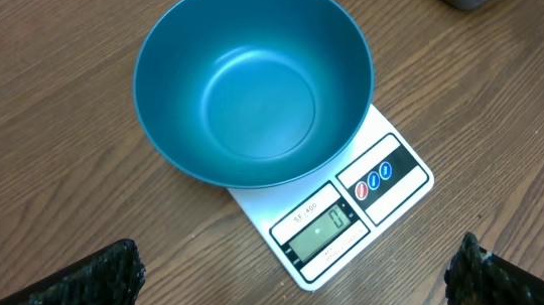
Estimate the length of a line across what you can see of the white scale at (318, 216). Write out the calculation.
Real size ~ 15.0 cm
Edge pixels: (268, 243), (404, 141)
Size in pixels = sqrt((404 - 268)**2 + (243 - 141)**2) = 170 px
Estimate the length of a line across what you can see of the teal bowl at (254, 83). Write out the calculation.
Real size ~ 16.5 cm
Edge pixels: (134, 82), (373, 82)
Size in pixels = 373 - 134 = 239 px
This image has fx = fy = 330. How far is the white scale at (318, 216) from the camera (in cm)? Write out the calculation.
Distance = focal length * real size / size in pixels = 330 * 15.0 / 170 = 29.1 cm
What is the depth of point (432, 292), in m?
0.274
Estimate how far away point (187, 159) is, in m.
0.235
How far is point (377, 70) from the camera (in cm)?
34.5
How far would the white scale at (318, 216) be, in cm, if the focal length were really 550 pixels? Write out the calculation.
Distance = focal length * real size / size in pixels = 550 * 15.0 / 170 = 48.5 cm
